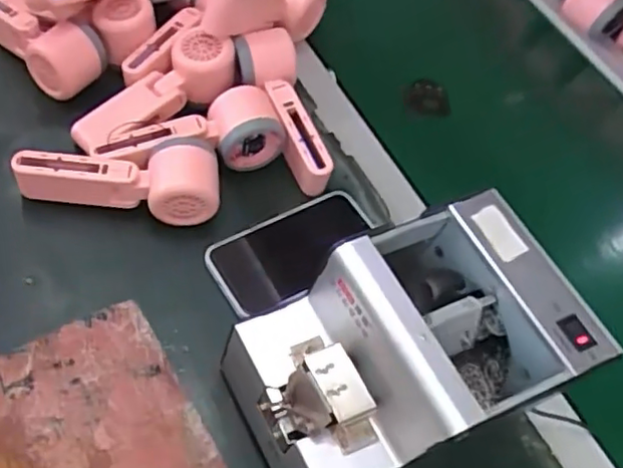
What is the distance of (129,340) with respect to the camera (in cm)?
43.2

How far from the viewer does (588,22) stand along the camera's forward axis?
0.777 metres

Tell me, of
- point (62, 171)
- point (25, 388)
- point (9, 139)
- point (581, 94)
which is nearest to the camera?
point (25, 388)

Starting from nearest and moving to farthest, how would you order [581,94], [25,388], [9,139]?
[25,388]
[9,139]
[581,94]

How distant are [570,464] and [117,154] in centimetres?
42.3

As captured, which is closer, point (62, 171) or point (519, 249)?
point (519, 249)

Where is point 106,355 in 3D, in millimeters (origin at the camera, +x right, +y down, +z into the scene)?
(-143, 84, 422)

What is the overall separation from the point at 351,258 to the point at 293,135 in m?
0.207

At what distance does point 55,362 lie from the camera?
0.408m

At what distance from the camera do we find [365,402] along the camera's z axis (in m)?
0.386

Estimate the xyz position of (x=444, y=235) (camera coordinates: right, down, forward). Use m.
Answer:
(0.082, 0.002, 0.438)

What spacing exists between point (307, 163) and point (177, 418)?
255 millimetres

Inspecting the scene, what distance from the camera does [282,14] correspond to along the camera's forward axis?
63.0cm

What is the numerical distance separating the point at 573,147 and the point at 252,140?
0.499m

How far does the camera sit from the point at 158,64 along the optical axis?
581 millimetres

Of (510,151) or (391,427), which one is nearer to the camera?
(391,427)

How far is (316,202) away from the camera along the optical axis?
1.884 feet

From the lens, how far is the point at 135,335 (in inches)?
17.12

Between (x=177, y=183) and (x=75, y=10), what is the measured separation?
203 millimetres

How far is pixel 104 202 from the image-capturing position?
522 millimetres

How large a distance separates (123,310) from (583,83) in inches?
25.08

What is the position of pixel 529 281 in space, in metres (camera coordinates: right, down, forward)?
(0.123, 0.029, 0.404)

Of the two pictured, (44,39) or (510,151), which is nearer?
(44,39)
